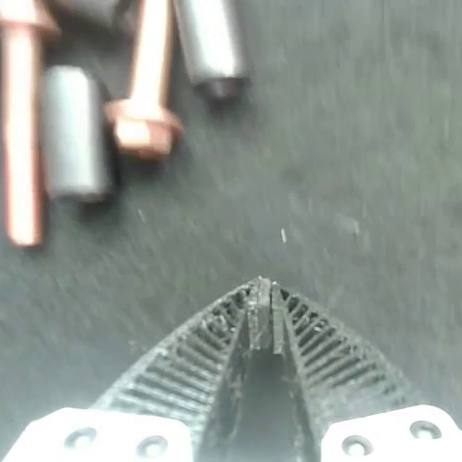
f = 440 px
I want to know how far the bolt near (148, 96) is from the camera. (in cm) 13.4 centimetres
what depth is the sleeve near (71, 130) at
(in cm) 13.2 centimetres
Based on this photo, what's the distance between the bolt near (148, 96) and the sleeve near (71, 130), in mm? 25 millimetres
